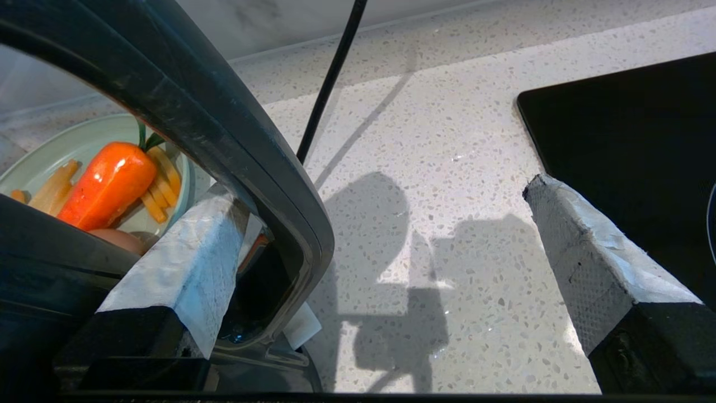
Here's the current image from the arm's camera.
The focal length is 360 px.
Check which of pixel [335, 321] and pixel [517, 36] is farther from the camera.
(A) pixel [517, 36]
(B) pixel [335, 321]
A
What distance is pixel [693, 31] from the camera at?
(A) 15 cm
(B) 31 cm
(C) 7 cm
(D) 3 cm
B
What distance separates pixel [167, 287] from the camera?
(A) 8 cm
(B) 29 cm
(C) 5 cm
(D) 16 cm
A
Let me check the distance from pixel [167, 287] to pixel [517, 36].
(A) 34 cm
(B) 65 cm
A
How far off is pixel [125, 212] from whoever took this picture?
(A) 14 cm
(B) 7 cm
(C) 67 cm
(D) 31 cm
D
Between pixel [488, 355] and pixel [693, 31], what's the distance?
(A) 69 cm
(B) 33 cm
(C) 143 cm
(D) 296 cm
B
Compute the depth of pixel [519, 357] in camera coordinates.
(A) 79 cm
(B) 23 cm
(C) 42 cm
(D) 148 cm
B
